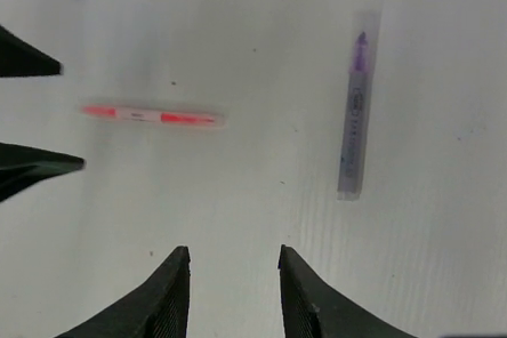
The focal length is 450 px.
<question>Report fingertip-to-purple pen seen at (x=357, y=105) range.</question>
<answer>17.3 centimeters</answer>
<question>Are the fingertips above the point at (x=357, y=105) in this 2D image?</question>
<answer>no</answer>
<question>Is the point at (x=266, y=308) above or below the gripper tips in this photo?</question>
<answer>below</answer>
